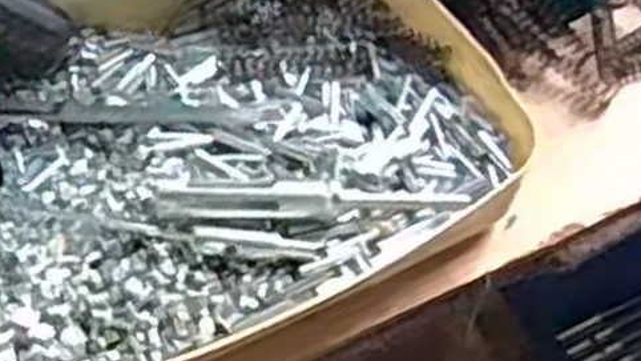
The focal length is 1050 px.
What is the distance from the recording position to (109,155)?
18.52 inches

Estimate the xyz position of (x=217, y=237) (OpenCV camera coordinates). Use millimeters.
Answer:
(-42, 23, 430)

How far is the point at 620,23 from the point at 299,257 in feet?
0.887

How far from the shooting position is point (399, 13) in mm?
541

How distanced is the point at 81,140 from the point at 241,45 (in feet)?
0.350

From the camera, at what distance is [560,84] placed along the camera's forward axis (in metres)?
0.567

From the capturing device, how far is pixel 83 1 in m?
0.536

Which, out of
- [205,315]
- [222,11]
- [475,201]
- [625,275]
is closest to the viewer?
[205,315]

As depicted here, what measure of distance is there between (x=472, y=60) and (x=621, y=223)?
4.18 inches

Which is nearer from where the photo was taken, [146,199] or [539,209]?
[146,199]

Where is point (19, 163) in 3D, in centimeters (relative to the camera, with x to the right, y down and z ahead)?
(-13.6, -0.8, 47.0)

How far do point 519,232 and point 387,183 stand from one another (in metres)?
0.074

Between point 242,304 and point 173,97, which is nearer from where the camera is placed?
point 242,304

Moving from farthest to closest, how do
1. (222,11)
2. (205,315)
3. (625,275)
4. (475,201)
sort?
(625,275) > (222,11) > (475,201) > (205,315)

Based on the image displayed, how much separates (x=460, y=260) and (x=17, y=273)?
0.193m

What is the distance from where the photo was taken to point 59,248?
0.418 m

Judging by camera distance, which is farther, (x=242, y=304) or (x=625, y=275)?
(x=625, y=275)

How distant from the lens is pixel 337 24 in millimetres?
551

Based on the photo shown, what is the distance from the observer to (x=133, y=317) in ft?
1.332

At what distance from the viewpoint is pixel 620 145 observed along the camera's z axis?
547mm

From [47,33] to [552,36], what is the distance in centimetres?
26.8

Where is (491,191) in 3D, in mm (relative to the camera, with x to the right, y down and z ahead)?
(75, 5, 470)

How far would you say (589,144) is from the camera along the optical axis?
0.544 meters
